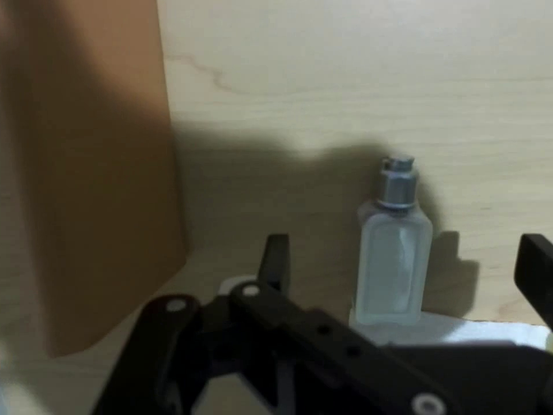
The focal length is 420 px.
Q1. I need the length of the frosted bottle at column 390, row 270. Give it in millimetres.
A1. Around 77 millimetres.

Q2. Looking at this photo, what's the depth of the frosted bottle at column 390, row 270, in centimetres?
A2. Around 18.5 centimetres.

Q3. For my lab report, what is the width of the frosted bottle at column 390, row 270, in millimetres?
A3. Around 31 millimetres.

